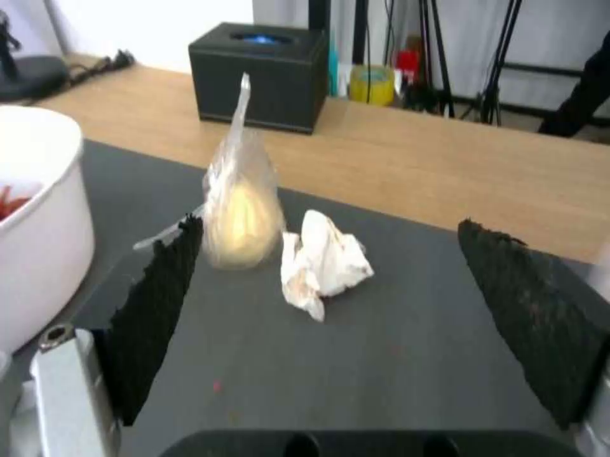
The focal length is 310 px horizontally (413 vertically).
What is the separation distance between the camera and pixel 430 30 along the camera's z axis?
2283mm

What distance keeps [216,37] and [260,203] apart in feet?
1.073

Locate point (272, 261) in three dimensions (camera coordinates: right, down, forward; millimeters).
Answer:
(-35, 24, 325)

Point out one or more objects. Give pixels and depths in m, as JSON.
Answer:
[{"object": "tissue", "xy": [324, 264], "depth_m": 0.282}]

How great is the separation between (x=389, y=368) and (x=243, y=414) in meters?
0.118

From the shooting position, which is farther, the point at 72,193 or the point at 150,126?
the point at 150,126

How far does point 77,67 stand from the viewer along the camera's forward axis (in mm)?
716

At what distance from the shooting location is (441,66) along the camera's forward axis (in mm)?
2097

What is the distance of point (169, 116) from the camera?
549 millimetres

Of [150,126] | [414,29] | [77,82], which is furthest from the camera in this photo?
[414,29]

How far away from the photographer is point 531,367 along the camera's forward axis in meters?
0.087

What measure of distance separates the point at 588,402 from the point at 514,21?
6.275 feet

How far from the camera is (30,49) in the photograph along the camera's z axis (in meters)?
0.741

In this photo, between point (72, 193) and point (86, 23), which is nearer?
point (72, 193)

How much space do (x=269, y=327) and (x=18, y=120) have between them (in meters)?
0.317

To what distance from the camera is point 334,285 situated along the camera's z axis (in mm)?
284

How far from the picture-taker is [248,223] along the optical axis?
29.0cm

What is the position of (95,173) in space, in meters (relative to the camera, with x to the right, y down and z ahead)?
(-0.290, -0.060, 0.426)
